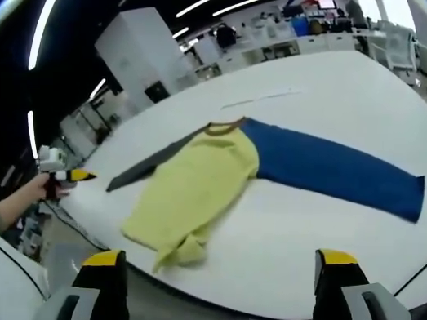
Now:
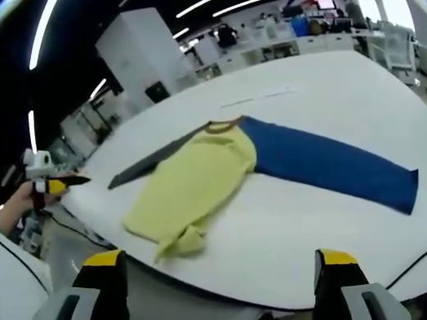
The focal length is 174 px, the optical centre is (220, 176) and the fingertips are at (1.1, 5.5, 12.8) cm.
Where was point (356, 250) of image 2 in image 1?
[358, 253]
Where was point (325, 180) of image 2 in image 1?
[330, 186]
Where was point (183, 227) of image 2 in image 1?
[183, 236]
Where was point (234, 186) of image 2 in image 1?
[236, 192]
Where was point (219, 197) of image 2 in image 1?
[220, 205]
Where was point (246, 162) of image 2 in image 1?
[248, 166]
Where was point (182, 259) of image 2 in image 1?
[182, 268]
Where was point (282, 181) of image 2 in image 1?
[285, 187]
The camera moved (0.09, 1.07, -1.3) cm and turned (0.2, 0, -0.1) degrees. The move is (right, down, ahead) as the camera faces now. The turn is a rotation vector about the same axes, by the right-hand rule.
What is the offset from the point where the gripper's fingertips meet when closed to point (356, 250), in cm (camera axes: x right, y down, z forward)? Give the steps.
Match in image 1: (358, 253)
Lens distortion: too large to triangulate
Depth by eye: about 14.9 cm
Right of the camera: about 16.7 cm
Down from the camera: about 9.0 cm
Offset = (right, down, depth) - fingertips = (16.7, 9.0, 14.9) - (1.1, 5.5, 12.8) = (15.6, 3.5, 2.1) cm
Between the fingers? no
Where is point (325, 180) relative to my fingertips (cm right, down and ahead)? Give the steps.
Match in image 1: (330, 186)
Lens distortion: too large to triangulate
Depth by eye: about 23.6 cm
Right of the camera: about 16.5 cm
Down from the camera: about 0.5 cm
Offset = (right, down, depth) - fingertips = (16.5, 0.5, 23.6) - (1.1, 5.5, 12.8) = (15.4, -5.0, 10.8) cm
Between the fingers? no
